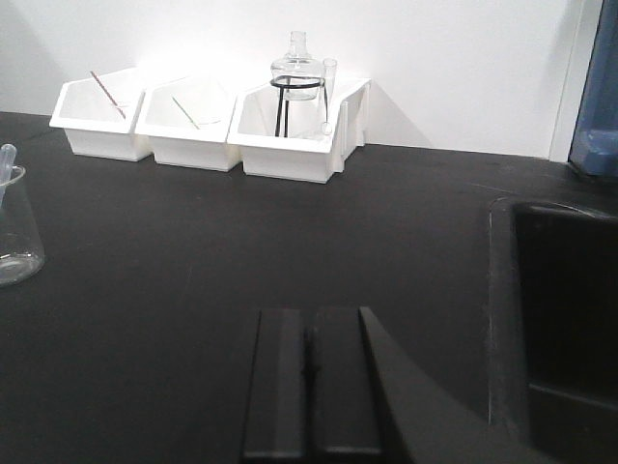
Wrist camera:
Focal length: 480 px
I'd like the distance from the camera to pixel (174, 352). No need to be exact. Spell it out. Fifteen inches.
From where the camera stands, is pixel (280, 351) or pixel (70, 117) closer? Pixel (280, 351).
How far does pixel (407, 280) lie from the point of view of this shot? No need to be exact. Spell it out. Eighteen inches.
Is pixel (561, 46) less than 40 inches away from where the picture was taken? Yes.
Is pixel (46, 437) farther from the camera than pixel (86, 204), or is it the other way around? Pixel (86, 204).
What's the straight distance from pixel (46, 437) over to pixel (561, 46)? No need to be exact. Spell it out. Thirty inches.
